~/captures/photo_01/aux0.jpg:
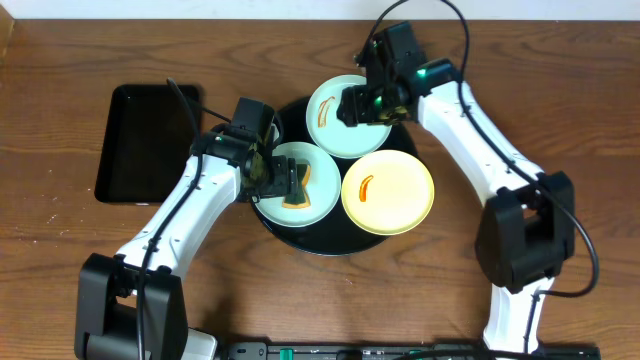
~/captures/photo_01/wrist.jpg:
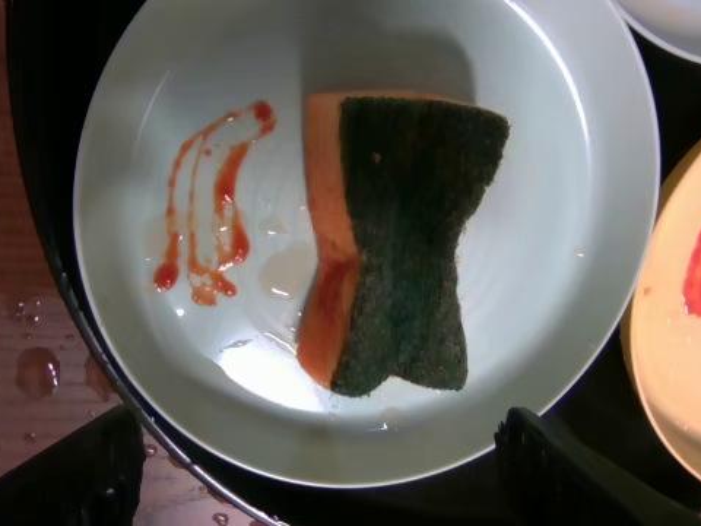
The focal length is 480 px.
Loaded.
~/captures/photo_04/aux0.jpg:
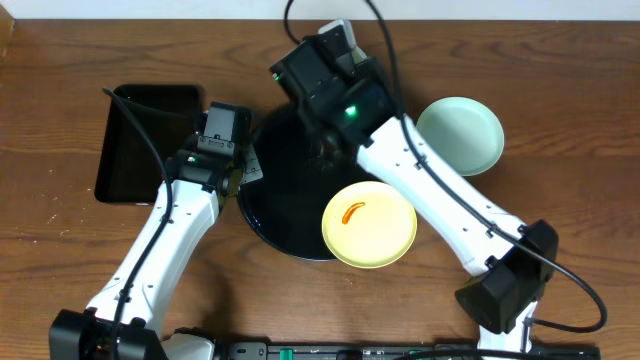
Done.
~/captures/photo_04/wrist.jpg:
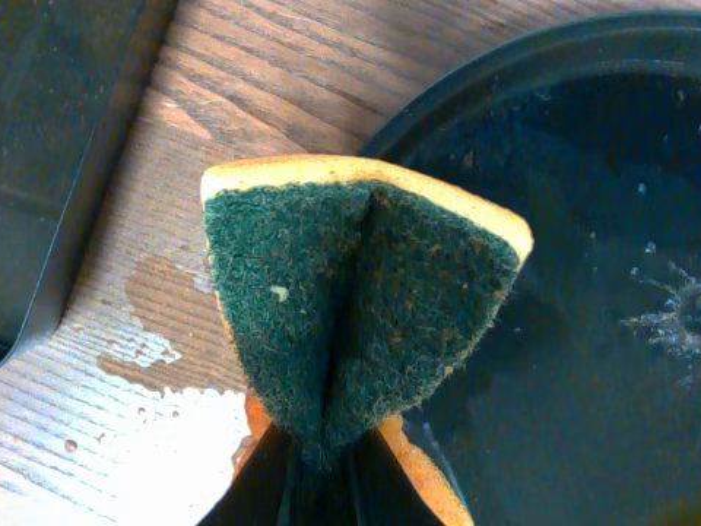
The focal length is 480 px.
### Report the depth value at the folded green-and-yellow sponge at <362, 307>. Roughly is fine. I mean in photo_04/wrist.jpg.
About 3 inches.

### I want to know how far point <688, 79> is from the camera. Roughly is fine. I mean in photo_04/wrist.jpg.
Point <688, 79> sits about 9 inches away.

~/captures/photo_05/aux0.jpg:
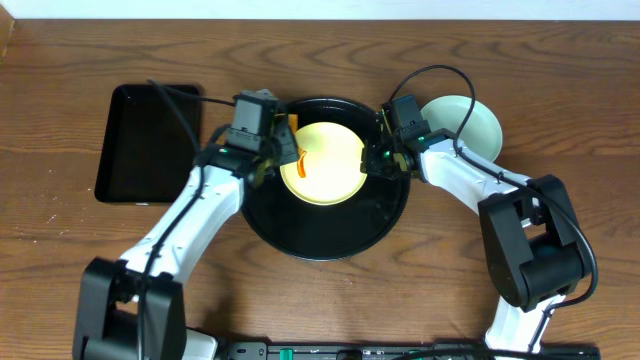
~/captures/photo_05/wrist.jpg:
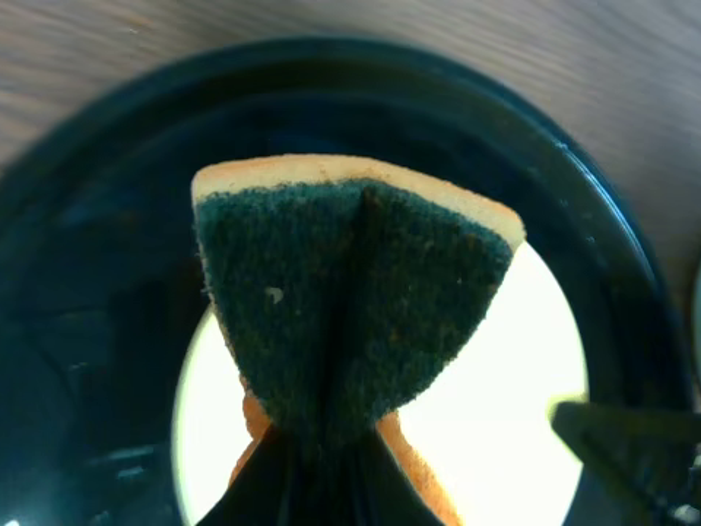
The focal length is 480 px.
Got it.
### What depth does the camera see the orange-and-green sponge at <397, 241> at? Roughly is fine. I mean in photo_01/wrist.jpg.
That's 5 inches.

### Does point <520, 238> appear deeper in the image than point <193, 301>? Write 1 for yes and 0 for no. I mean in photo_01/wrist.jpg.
1

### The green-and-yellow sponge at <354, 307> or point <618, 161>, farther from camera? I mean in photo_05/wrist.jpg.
It's point <618, 161>.

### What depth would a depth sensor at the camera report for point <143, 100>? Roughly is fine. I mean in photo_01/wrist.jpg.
5 inches, roughly.

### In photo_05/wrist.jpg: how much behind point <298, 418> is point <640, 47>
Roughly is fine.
Approximately 9 inches.

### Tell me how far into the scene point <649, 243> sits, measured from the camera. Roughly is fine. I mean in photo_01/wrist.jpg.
Point <649, 243> sits about 7 inches away.

